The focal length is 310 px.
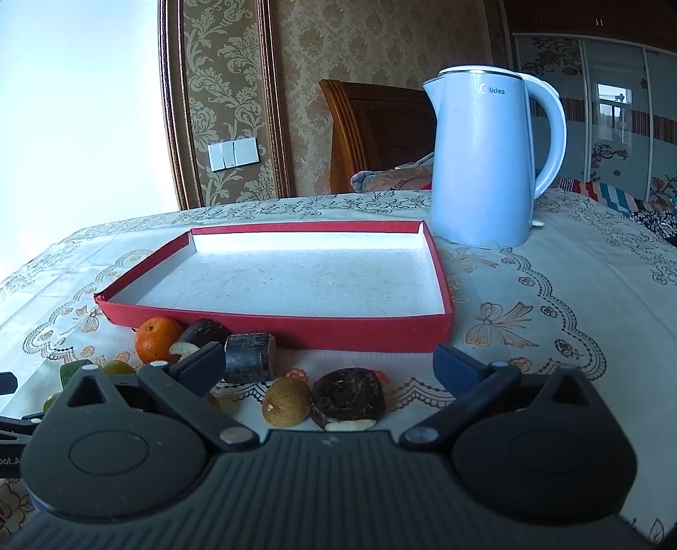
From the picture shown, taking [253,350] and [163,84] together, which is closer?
[253,350]

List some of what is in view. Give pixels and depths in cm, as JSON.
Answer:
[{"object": "wooden headboard", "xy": [372, 136], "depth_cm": 125.2}, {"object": "brown fruit", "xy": [287, 401], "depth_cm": 15.8}, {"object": "kettle", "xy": [487, 169], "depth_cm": 33.7}]

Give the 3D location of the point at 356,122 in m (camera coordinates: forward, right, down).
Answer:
(1.193, 0.114, -0.594)

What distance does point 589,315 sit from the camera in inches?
8.41

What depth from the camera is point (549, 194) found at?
1.946ft

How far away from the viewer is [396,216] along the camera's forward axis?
0.493m

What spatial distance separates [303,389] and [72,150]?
103.3 centimetres

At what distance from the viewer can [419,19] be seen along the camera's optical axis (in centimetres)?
139.6

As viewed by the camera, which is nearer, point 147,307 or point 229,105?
point 147,307

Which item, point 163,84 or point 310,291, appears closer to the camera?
point 310,291

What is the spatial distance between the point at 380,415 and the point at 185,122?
38.68 inches

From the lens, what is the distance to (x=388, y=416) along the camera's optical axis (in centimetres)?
16.9

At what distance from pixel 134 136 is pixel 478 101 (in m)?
0.940

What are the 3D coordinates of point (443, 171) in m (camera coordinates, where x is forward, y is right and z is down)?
(0.381, 0.149, -0.125)

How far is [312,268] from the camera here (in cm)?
34.1

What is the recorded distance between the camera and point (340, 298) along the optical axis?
0.285 meters

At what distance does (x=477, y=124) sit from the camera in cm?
32.1

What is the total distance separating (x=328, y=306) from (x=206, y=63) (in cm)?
96.2
